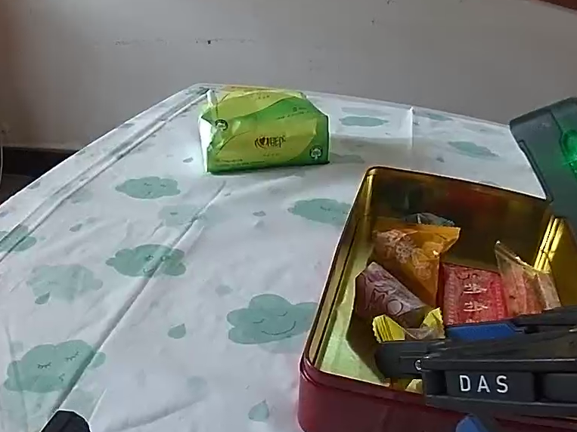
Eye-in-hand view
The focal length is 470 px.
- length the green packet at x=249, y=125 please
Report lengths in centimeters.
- 13.7 cm
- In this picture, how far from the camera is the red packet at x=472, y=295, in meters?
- 0.306 m
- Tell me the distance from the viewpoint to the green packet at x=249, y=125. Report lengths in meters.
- 0.472 m
